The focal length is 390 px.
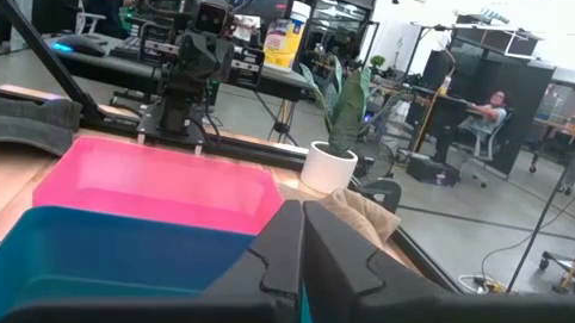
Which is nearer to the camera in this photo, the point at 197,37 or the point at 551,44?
the point at 197,37

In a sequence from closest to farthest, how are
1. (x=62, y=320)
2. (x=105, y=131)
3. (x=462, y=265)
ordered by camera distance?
1. (x=62, y=320)
2. (x=105, y=131)
3. (x=462, y=265)

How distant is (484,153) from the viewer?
4521mm

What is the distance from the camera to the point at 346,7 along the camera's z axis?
5030mm

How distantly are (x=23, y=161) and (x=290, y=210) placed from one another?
1.797 ft

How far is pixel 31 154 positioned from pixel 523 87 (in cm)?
494.8

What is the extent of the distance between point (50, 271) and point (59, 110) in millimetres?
368

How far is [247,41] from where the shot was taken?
650 millimetres

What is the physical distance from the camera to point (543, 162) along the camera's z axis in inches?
177.45

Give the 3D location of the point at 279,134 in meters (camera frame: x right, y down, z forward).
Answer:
(-0.034, -0.109, 1.536)

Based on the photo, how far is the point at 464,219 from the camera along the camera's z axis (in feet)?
11.545

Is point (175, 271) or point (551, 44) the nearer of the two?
point (175, 271)

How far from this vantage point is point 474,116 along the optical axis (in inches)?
175.63

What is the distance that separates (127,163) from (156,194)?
0.060m

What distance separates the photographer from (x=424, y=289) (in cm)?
6.2

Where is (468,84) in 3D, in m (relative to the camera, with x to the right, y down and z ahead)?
(2.119, -0.915, 4.619)

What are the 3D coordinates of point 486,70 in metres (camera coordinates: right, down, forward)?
(2.288, -1.050, 4.536)

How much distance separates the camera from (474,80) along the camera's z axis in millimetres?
4591

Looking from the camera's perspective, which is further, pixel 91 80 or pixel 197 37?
pixel 91 80

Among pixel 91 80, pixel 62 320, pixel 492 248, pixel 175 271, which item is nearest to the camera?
pixel 62 320

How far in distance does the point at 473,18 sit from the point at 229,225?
16.711 ft

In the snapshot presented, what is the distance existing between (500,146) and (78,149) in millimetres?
4952

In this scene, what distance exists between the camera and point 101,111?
71.6cm
